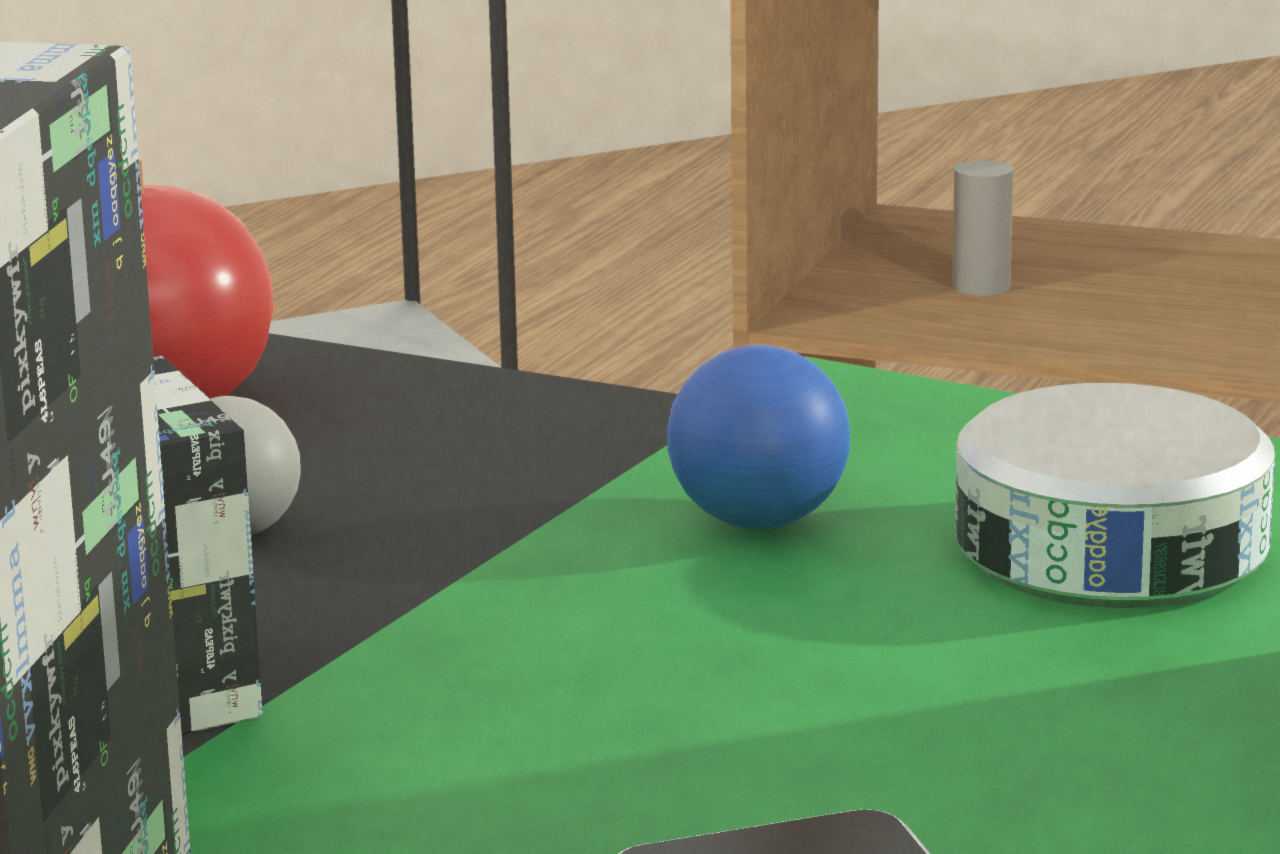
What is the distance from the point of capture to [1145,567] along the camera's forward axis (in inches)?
32.85

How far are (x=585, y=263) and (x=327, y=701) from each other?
2.348 meters

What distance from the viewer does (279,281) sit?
10.167 feet

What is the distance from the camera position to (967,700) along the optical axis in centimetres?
79.3

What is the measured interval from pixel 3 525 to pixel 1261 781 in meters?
0.378

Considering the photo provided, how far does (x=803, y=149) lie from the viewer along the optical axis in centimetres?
204.2

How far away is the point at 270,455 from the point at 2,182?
428 millimetres

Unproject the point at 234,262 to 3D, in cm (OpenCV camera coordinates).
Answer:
(-12.2, -4.9, 96.3)

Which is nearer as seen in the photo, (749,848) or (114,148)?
(114,148)

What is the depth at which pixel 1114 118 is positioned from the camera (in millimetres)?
3599

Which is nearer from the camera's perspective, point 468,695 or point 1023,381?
point 468,695

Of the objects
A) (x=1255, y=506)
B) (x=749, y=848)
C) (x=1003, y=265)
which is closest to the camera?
(x=749, y=848)

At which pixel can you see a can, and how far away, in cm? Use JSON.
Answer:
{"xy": [1114, 494], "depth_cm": 83.0}

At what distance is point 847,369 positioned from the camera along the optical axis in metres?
1.020

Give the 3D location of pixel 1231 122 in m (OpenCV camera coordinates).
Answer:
(0.659, -0.339, 3.575)

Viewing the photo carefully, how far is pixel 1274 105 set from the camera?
3639 mm

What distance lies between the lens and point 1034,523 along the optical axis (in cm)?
83.9

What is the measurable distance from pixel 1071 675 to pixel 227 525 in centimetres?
21.4
